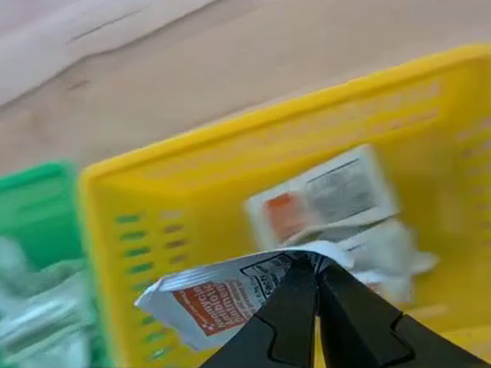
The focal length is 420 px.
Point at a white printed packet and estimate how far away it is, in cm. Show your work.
Location: (339, 196)
Edge pixels: (253, 227), (383, 178)
Size in the image = √((383 − 253)² + (227 − 178)²) = 139 px
True size ≈ 6.2 cm
Distance from the camera = focal length × true size ÷ size in the image = 420 × 6.2 ÷ 139 = 18.7 cm
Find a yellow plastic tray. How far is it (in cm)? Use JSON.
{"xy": [436, 111], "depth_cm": 15.9}
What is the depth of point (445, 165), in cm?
17.5
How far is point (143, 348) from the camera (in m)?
0.162
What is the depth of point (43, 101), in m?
0.231
